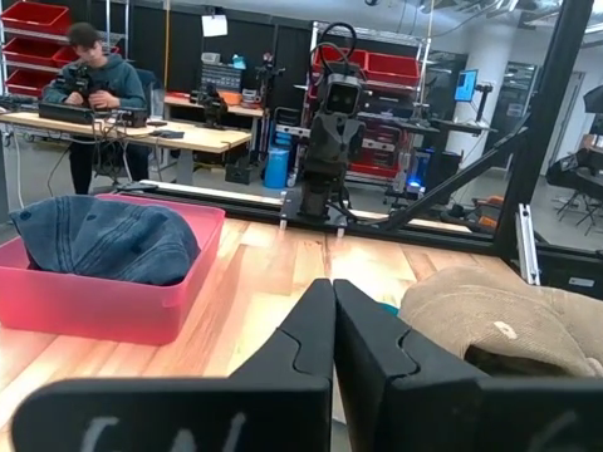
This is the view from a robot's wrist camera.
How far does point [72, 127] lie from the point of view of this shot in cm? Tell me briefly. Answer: From the lens, point [72, 127] is about 202.9cm away.
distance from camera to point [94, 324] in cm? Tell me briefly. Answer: From the viewpoint of this photo, point [94, 324] is 38.7cm away.
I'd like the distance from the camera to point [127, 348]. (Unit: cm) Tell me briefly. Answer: Point [127, 348] has a depth from the camera of 38.4cm.
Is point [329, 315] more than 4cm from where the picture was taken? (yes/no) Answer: Yes.
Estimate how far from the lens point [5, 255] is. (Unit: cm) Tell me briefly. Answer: Point [5, 255] appears at a camera distance of 40.0cm.
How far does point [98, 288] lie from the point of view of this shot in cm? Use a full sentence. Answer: As far as I can tell, point [98, 288] is 37.1cm from the camera.
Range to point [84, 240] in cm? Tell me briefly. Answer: The distance from the camera to point [84, 240] is 40.2cm.
